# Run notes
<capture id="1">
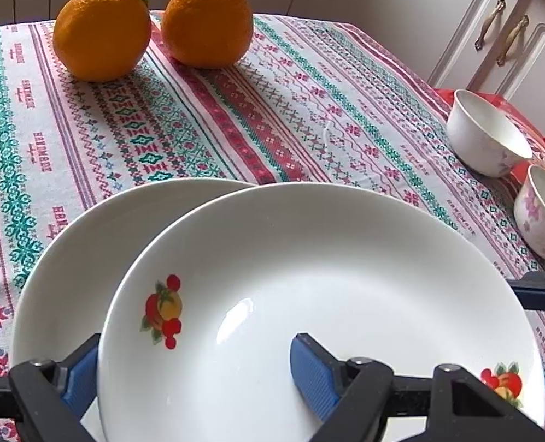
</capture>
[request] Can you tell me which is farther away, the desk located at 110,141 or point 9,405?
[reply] desk located at 110,141
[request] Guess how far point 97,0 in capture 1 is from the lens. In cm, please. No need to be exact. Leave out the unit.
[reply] 24
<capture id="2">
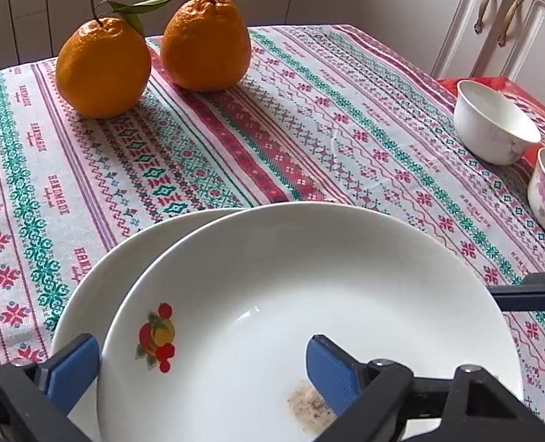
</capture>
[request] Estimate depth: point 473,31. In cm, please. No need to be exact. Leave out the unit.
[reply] 79
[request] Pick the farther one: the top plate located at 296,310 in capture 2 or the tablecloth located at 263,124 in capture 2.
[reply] tablecloth
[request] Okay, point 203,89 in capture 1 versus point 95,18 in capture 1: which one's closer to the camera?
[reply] point 95,18 in capture 1
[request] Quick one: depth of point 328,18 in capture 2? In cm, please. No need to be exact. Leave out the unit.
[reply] 113
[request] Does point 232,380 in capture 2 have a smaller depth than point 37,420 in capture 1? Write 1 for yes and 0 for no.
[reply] 0
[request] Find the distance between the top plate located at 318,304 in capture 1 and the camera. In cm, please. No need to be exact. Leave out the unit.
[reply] 17
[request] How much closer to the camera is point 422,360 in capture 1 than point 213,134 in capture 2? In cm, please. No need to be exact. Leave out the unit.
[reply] 16
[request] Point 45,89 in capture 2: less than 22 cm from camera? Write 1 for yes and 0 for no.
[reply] 0
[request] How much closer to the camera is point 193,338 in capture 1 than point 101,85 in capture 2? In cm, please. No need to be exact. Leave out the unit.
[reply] 12
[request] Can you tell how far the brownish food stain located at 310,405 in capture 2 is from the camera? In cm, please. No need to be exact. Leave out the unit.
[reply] 15
